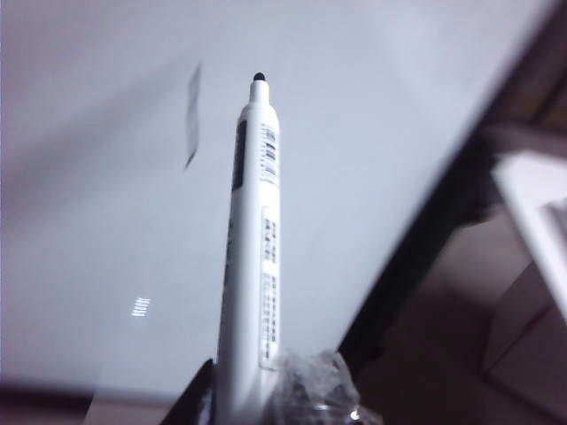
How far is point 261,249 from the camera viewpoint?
0.097 metres

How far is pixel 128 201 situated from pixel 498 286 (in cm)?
193.3

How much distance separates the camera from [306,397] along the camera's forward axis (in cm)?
7.7

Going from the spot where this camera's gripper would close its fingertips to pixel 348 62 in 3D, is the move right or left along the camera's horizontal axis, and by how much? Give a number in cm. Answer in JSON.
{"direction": "right", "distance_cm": 4.9}

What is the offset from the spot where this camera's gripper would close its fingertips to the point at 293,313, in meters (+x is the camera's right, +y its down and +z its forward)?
(0.015, 0.081, 0.369)

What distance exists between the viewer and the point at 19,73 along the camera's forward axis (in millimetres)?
280

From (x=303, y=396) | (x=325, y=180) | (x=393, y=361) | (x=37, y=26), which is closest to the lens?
(x=303, y=396)

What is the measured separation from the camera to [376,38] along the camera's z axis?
0.860 ft

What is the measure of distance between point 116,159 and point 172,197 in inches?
2.13

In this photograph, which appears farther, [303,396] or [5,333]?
[5,333]

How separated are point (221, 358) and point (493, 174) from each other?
286 mm

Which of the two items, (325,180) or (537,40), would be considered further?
(325,180)

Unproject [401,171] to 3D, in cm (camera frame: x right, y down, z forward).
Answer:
(9.3, -3.3, 33.2)

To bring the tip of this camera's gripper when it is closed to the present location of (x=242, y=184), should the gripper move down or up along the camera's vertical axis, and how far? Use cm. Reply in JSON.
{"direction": "up", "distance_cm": 4.4}

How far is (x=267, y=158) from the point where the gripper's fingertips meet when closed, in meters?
0.054

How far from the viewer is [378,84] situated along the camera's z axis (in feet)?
0.928

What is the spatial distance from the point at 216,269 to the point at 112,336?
189mm

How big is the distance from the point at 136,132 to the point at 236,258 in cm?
24.8

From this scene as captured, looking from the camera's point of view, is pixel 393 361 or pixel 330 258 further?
pixel 393 361

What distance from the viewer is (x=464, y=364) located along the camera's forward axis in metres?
1.582

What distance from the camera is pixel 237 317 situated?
8.9 cm

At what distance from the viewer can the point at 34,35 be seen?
0.262 m

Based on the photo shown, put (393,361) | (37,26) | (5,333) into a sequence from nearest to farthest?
(37,26) < (5,333) < (393,361)

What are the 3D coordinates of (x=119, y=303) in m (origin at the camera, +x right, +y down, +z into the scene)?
(-0.189, 0.103, 0.453)

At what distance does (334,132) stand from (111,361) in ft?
1.435

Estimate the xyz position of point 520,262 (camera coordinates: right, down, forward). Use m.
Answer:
(1.165, 0.258, 2.036)

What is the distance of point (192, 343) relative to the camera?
50.6 centimetres
